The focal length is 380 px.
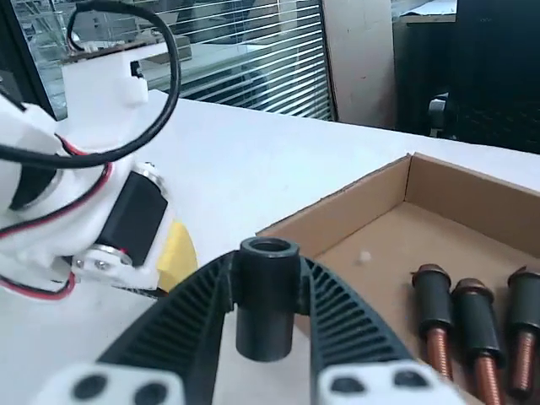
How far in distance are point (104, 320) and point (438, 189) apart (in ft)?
0.819

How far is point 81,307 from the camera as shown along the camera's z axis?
0.263 meters

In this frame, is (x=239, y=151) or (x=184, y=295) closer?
(x=184, y=295)

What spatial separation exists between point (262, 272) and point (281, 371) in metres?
0.116

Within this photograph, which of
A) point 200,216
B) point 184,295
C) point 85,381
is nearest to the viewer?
point 85,381

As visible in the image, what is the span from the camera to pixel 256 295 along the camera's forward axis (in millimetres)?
114

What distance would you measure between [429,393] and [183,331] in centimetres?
5.2

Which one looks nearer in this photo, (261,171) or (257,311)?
(257,311)

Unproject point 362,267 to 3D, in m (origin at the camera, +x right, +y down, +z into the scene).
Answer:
(0.064, 0.047, 0.252)

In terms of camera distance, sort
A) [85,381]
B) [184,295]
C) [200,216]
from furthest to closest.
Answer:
1. [200,216]
2. [184,295]
3. [85,381]

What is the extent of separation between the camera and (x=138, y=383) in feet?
0.230

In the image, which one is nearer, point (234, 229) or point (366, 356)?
point (366, 356)

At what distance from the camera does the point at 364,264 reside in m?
0.254

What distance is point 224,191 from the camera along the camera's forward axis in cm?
36.1

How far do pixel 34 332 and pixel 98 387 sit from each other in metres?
0.225

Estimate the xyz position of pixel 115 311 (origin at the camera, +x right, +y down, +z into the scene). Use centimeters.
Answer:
(-9.9, 7.6, 25.5)

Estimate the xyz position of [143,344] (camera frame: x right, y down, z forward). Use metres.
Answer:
(-0.026, 0.032, 0.083)

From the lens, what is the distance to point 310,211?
0.241 metres

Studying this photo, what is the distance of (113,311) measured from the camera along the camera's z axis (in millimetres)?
255

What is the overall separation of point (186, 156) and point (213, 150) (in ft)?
0.104

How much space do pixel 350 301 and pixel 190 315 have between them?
0.130ft

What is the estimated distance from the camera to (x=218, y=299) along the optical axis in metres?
0.105

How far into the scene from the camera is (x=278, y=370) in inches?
8.02
